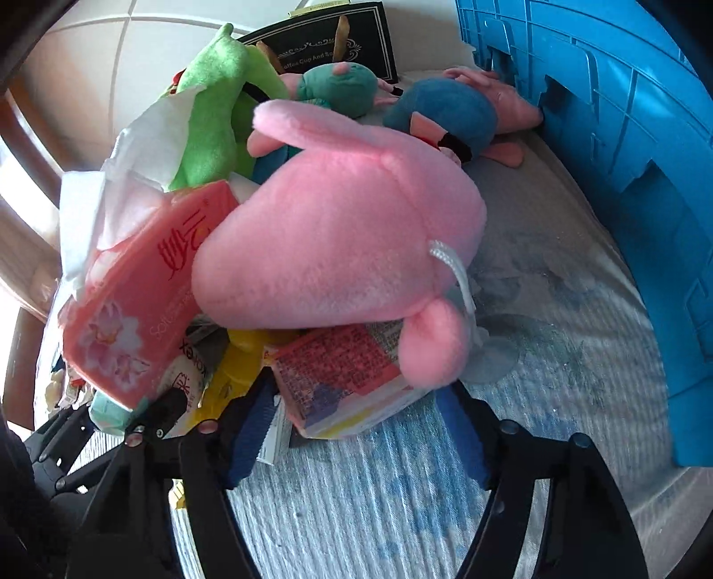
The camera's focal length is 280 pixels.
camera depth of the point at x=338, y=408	10 centimeters
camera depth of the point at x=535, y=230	19 centimeters
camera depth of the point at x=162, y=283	10 centimeters
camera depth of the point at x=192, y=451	6 centimeters
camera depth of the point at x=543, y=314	16 centimeters
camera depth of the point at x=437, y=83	19 centimeters
